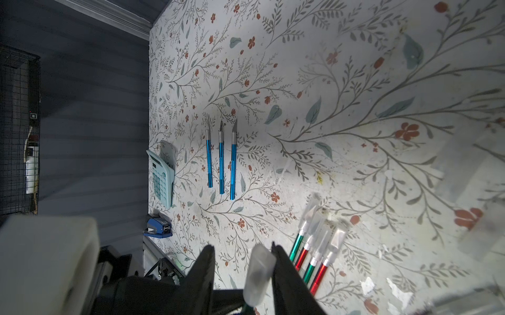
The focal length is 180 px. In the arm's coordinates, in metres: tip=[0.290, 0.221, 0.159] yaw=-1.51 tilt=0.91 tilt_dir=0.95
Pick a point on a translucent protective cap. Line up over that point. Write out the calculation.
Translucent protective cap: pixel (262, 261)
Spot straight below the gripper: (338, 208)
Offset right in the picture ≈ 0.014 m (measured parallel to the ground, though from here the point appears left of the landing spot)
Offset up in the picture ≈ 0.003 m
Picture right, in the arm's axes = (cos(yaw), sin(yaw)) = (cos(-1.51), sin(-1.51)) = (0.061, -0.998)
Picture up, in the arm's axes = (-sin(yaw), cos(yaw)) = (0.998, 0.061)
Move = offset right * picture right + offset up * picture up = 0.014 * (0.061, -0.998) + 0.003 * (0.998, 0.061) = (0.004, -0.014) m
Goal = tip + move = (0.290, 0.221) + (0.004, -0.014) = (0.294, 0.207) m
Distance to move = sqrt(0.004^2 + (-0.014)^2) = 0.015 m
Lined up to begin with (within 0.02 m)? 0.015 < 0.02, so yes
